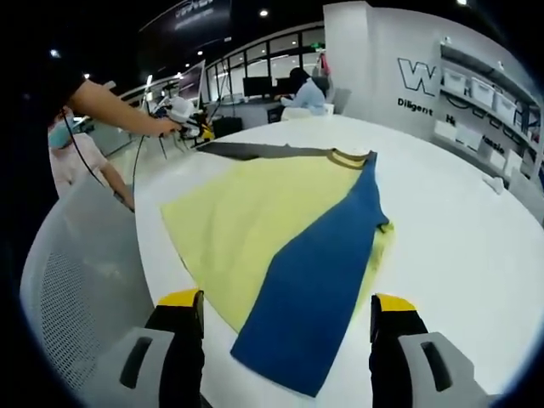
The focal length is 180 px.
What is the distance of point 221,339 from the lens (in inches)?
5.34

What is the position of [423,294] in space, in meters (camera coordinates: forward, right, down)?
(0.148, 0.169, 0.097)

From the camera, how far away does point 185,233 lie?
249 millimetres

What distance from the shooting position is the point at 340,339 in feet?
0.42

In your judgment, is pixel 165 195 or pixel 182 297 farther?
pixel 165 195

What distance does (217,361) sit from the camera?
0.382 feet

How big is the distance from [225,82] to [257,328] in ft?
22.15

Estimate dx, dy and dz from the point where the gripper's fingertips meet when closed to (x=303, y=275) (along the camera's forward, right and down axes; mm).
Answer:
(59, 13, 13)

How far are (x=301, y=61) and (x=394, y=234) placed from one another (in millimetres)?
4143

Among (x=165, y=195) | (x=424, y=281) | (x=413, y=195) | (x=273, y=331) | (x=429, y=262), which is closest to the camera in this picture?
(x=273, y=331)

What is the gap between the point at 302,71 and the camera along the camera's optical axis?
163.7cm

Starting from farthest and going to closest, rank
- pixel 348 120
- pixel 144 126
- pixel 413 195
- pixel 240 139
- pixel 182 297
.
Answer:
pixel 348 120, pixel 240 139, pixel 144 126, pixel 413 195, pixel 182 297

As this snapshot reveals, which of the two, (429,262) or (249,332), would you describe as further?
(429,262)

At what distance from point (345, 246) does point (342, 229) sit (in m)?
0.03

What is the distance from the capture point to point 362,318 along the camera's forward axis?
0.475 ft

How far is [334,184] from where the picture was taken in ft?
1.08

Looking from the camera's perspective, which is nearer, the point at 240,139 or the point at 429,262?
the point at 429,262

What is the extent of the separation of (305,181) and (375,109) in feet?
8.44

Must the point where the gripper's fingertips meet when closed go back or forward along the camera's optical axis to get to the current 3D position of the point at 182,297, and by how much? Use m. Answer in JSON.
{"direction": "back", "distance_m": 0.040}

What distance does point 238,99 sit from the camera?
2363 millimetres

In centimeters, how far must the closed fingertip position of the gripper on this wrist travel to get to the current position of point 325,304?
5.6

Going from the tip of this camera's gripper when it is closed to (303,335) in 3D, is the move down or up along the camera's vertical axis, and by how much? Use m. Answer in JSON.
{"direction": "down", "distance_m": 0.055}

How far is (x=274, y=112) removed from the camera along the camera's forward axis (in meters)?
2.04

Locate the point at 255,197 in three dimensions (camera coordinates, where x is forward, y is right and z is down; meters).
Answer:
(0.308, -0.046, -0.027)

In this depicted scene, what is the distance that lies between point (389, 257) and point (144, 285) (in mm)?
343

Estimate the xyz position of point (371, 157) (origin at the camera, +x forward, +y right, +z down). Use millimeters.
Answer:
(344, 193, -120)

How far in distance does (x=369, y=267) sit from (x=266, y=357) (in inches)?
5.86
